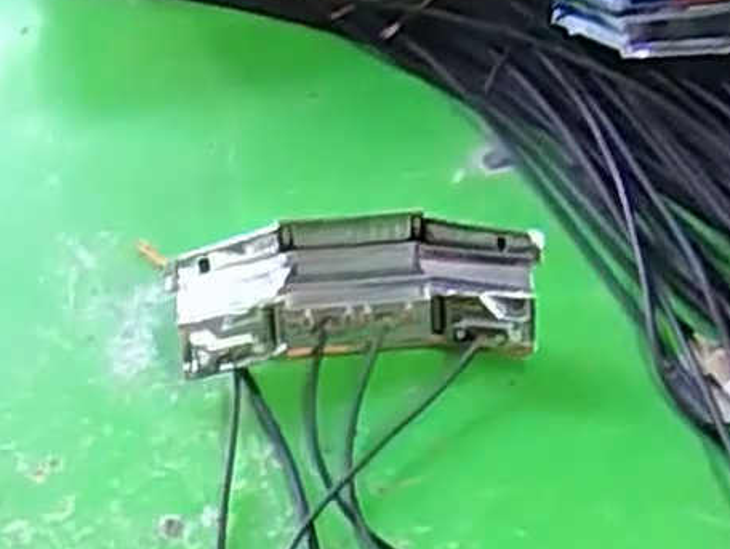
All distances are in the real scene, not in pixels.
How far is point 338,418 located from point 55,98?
167 mm

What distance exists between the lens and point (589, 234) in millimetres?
341

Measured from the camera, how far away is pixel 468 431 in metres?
0.300

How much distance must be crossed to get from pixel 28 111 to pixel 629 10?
202 millimetres

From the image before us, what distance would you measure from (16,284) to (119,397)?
5.4 centimetres

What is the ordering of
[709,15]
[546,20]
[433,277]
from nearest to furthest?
[433,277] < [709,15] < [546,20]

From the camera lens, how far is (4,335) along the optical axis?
327 millimetres

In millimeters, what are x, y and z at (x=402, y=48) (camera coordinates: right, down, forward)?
(13, -78, 393)

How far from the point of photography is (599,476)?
0.290 m

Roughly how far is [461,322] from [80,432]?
10.8 cm

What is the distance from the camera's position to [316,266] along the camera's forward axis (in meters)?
0.319

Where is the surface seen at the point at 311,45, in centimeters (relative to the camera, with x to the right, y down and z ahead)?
(-1.9, -8.1, 40.2)

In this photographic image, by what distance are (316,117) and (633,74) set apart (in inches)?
4.12

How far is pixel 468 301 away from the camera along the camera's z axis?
30.9cm

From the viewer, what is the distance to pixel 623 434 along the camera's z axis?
29.8 centimetres

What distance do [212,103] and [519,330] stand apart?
14.4cm

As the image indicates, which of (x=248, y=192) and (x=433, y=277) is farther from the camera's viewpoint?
(x=248, y=192)

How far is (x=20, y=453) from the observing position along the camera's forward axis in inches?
11.94

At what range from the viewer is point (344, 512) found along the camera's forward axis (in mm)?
284

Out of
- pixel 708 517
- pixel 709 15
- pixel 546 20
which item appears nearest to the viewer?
pixel 708 517

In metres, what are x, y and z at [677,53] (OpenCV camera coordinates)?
(0.099, -0.070, 0.360)

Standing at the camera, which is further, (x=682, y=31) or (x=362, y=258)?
(x=682, y=31)
